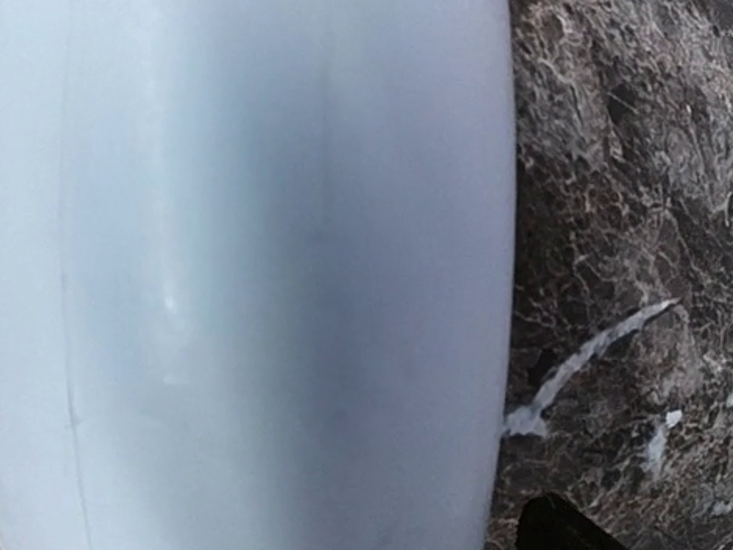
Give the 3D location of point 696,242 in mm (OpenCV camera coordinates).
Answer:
(83, -7, 116)

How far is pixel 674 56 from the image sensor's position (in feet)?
0.363

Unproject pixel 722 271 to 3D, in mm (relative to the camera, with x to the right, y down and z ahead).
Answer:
(94, 0, 119)

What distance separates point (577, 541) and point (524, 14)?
0.334 ft

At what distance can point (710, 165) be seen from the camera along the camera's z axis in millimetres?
116

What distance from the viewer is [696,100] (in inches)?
4.46

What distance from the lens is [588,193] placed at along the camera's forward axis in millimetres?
108

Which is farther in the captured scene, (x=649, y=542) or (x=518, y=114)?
(x=649, y=542)

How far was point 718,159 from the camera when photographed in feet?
0.381

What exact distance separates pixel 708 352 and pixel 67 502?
143mm

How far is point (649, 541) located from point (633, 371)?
5.5 centimetres

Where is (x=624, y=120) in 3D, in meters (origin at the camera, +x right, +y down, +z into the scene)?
(0.059, -0.034, 0.109)

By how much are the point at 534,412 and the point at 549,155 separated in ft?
0.179

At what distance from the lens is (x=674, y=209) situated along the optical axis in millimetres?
114

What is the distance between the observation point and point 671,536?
127mm

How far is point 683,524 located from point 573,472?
5.3cm

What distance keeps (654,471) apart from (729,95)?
100mm

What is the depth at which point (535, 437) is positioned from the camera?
11.2cm

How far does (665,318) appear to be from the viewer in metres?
0.116
